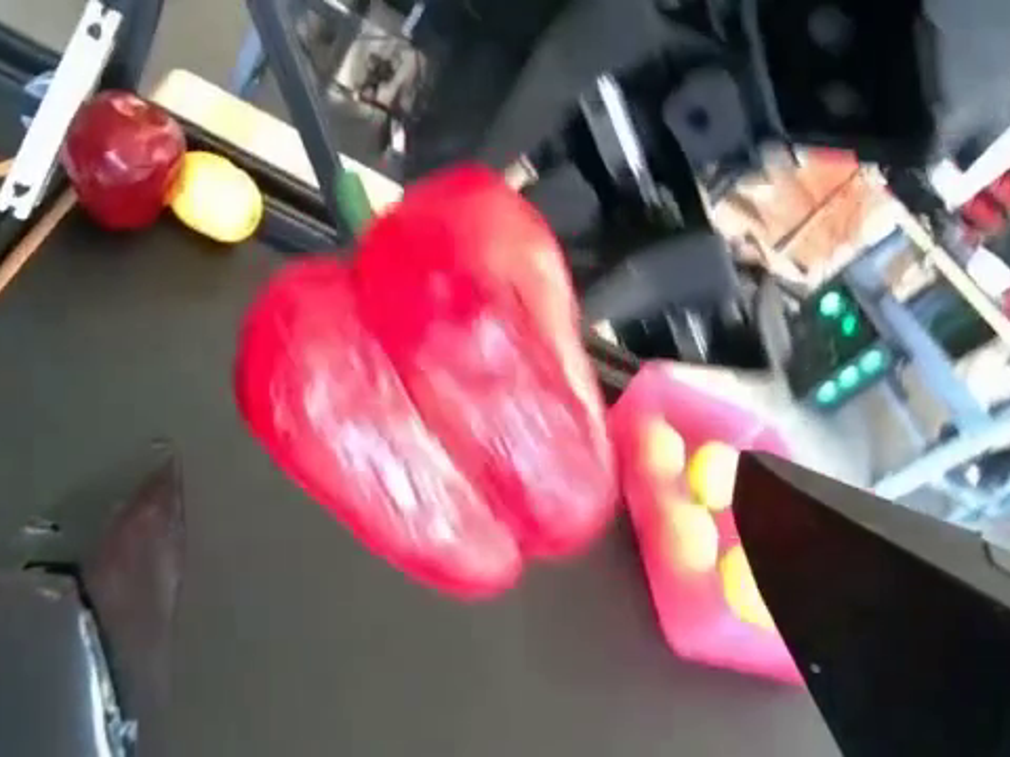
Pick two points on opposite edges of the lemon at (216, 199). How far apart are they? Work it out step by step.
Actual span ≈ 5.5 cm
Endpoints: (200, 232), (233, 165)
Span in pixels = √((233 − 200)² + (232 − 165)²) = 75 px
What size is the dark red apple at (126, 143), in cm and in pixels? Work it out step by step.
Actual span ≈ 8.1 cm
Endpoints: (95, 218), (144, 102)
Span in pixels = √((144 − 95)² + (218 − 102)²) = 126 px
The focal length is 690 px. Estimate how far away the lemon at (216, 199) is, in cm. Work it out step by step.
Depth = focal length × actual span ÷ span in pixels = 690 × 5.5 ÷ 75 = 50.6 cm
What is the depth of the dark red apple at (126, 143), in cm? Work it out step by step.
Depth = focal length × actual span ÷ span in pixels = 690 × 8.1 ÷ 126 = 44.4 cm
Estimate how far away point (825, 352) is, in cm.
360.8
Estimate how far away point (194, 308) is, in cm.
47.1
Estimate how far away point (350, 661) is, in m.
0.369
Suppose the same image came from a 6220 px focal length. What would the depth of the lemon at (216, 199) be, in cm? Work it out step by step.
Depth = focal length × actual span ÷ span in pixels = 6220 × 5.5 ÷ 75 = 456.1 cm
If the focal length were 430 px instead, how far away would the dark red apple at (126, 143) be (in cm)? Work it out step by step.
Depth = focal length × actual span ÷ span in pixels = 430 × 8.1 ÷ 126 = 27.6 cm
